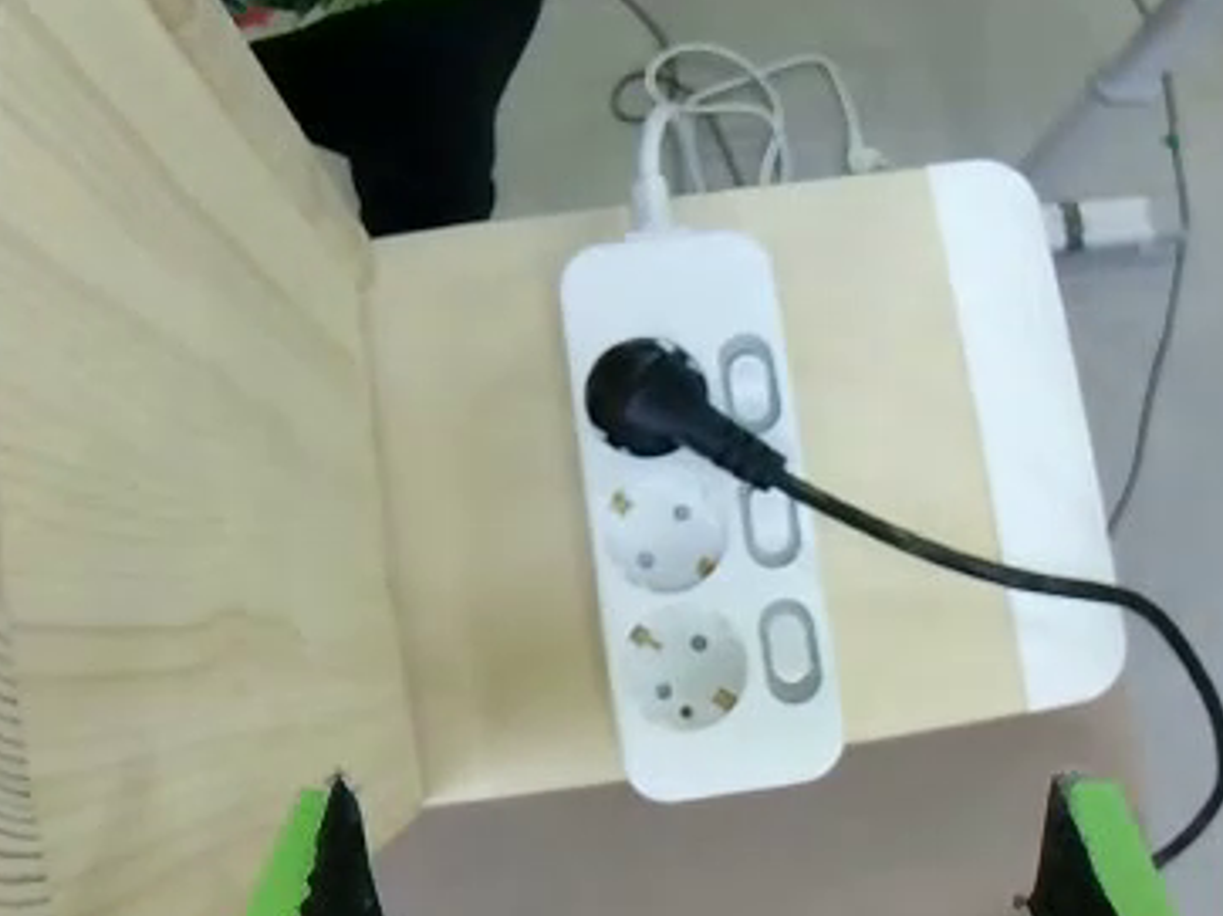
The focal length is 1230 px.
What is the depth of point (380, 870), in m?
0.45
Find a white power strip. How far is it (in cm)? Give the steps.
Pixel: (721, 650)
Edge pixels: (659, 230), (739, 792)
Size in pixels = √((739 − 659)² + (792 − 230)²) = 568 px
Physical size ≈ 17.8 cm
Depth = focal length × physical size ÷ size in pixels = 1230 × 17.8 ÷ 568 = 38.5 cm
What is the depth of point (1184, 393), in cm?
142.0
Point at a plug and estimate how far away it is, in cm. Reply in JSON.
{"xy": [646, 393], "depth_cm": 37.3}
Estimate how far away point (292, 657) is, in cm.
26.7
